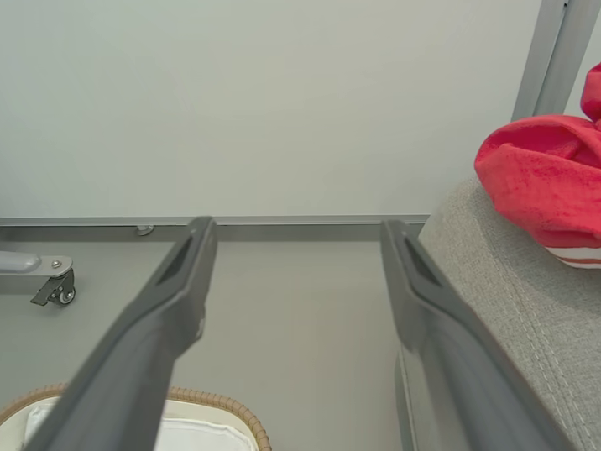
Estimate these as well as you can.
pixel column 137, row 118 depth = 25.1 in
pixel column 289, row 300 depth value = 27.4 in
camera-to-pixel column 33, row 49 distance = 22.4 in
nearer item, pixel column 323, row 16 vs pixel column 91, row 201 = pixel column 323, row 16
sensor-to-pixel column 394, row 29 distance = 21.4 in
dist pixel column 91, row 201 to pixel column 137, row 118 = 8.3 in
